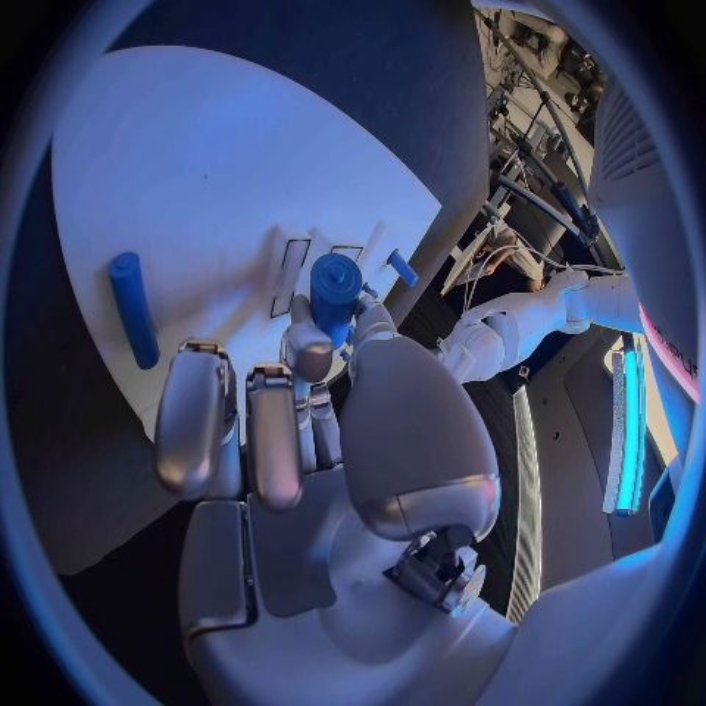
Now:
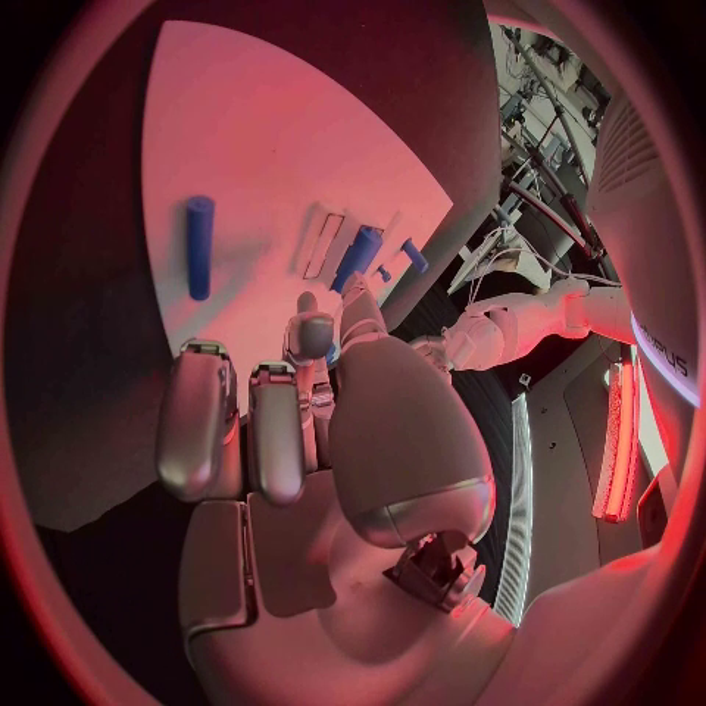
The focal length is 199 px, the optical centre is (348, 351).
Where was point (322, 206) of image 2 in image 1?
[283, 232]
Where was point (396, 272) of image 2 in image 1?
[383, 288]
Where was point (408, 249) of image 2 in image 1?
[394, 261]
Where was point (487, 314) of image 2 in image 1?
[485, 320]
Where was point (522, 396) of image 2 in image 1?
[522, 388]
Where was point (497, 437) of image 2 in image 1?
[500, 433]
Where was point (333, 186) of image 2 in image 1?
[292, 205]
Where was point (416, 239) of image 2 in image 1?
[403, 249]
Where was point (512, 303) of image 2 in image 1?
[511, 305]
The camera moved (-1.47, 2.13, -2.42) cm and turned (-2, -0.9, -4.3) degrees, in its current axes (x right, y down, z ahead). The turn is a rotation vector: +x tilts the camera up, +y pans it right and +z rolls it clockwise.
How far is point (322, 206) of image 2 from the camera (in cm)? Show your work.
Match in image 1: (283, 232)
Lens distortion: too large to triangulate
Depth by eye ≈ 13.2 cm
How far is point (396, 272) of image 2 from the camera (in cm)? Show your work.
Match in image 1: (383, 288)
Lens distortion: too large to triangulate
Depth by eye ≈ 33.4 cm
